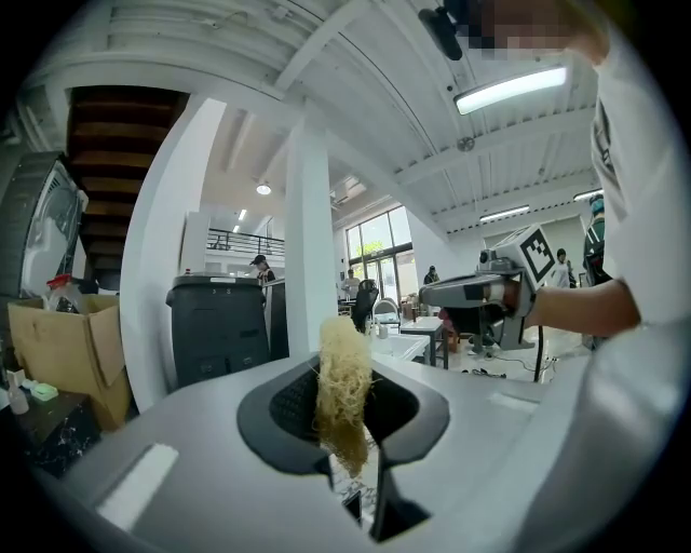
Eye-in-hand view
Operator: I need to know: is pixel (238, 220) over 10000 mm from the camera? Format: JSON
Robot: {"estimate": false}
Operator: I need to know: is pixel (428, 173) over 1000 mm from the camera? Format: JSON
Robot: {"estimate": true}
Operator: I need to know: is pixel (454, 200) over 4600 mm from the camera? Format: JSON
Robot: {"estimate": false}
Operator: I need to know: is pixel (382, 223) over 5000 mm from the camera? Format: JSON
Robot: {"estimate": true}
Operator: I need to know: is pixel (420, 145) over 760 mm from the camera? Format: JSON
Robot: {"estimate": true}
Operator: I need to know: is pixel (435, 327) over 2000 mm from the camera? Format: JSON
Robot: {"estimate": false}
